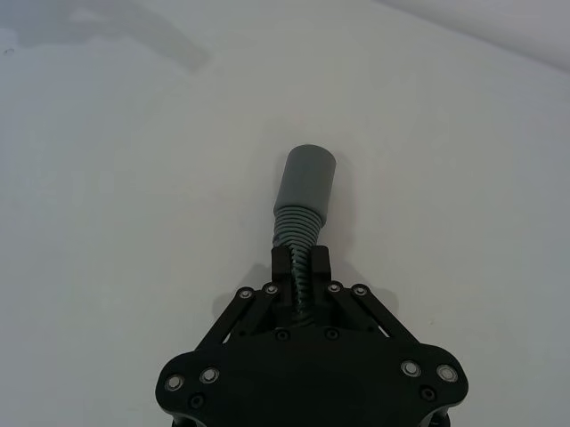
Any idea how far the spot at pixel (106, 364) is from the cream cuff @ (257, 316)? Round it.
I don't see the cream cuff anywhere in the frame.

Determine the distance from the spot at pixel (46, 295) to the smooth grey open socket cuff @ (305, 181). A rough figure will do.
138 millimetres

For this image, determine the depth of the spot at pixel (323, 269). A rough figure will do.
155 millimetres

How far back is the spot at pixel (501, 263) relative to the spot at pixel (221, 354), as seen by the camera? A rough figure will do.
52 millimetres

